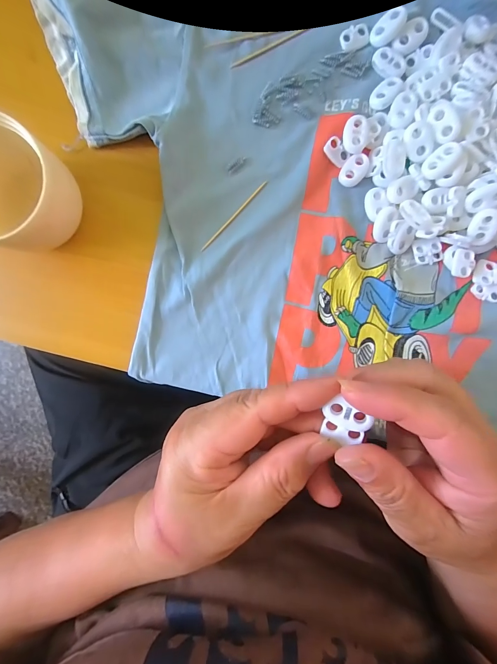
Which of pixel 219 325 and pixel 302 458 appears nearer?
pixel 302 458

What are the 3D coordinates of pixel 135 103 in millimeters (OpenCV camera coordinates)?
(-74, -149, 197)

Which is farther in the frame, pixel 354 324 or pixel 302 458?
pixel 354 324

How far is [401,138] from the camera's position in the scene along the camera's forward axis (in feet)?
0.620

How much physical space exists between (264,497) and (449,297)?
0.180m

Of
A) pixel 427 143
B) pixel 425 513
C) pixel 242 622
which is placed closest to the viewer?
pixel 425 513

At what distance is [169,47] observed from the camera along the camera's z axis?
0.636ft

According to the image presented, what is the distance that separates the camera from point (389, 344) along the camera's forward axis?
0.208 metres

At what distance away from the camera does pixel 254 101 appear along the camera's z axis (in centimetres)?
19.9

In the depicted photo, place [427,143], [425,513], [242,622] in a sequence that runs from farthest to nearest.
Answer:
[427,143]
[242,622]
[425,513]

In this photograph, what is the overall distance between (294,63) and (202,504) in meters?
0.265

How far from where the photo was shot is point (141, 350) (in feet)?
0.678

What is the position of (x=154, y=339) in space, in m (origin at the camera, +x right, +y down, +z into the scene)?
(-0.065, 0.005, 0.207)

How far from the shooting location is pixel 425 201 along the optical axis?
191mm

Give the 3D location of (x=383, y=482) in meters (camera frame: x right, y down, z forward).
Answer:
(0.057, 0.064, 0.128)

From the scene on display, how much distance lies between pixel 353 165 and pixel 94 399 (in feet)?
1.007

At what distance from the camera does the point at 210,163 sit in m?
0.198

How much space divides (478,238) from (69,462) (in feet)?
1.339

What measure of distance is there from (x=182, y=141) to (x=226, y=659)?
0.279m

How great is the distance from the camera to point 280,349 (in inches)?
8.17

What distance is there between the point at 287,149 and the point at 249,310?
4.30 inches

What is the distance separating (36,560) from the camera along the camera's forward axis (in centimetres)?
18.5
